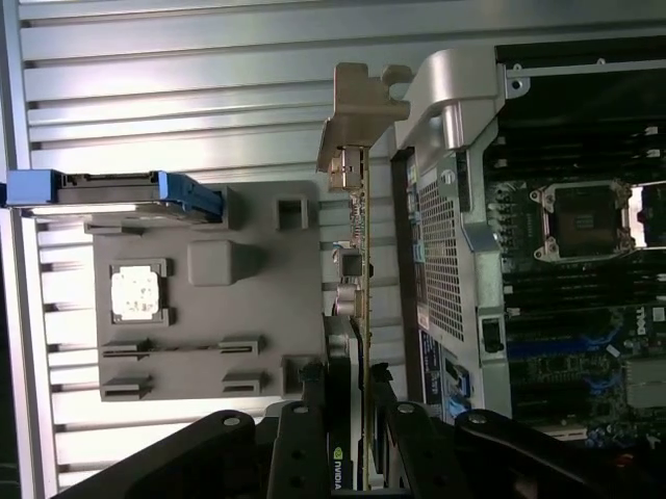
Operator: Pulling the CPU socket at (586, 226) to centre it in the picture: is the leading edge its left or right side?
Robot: left
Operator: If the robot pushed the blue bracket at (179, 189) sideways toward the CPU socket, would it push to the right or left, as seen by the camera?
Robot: right
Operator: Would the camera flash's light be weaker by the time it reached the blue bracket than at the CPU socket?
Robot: no
